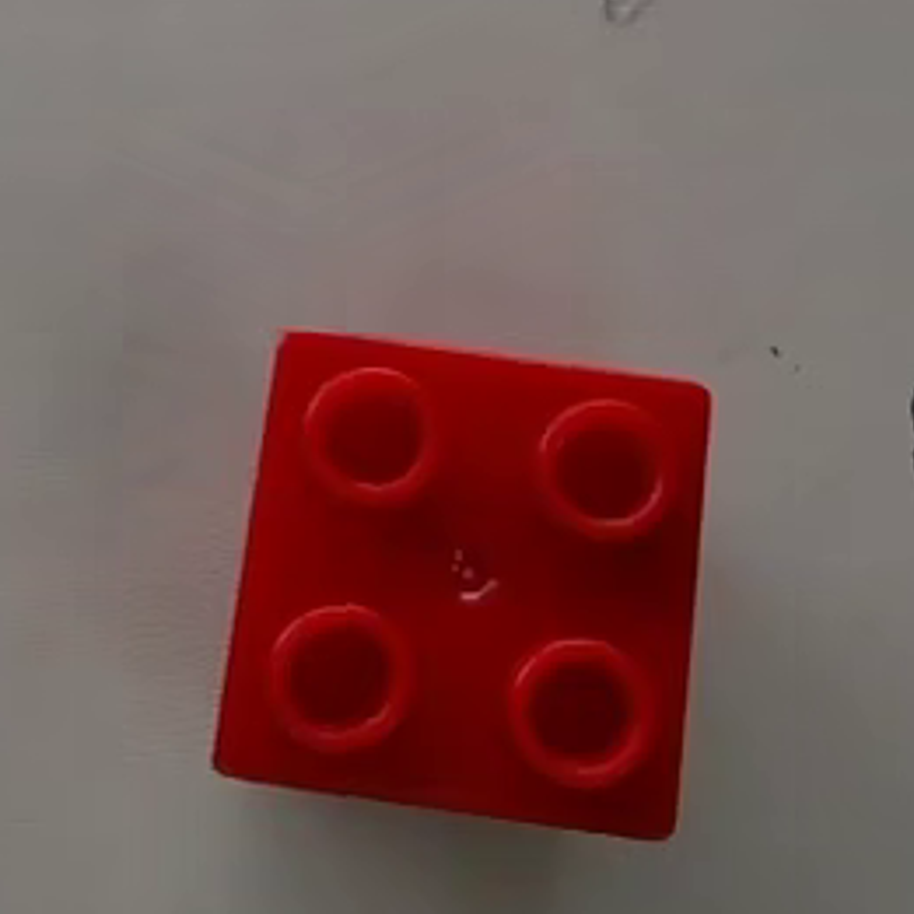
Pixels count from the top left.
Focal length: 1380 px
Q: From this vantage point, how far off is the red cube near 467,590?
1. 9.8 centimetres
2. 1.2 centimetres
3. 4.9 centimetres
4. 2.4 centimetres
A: 1
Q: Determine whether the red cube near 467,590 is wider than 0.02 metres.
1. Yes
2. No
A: 1
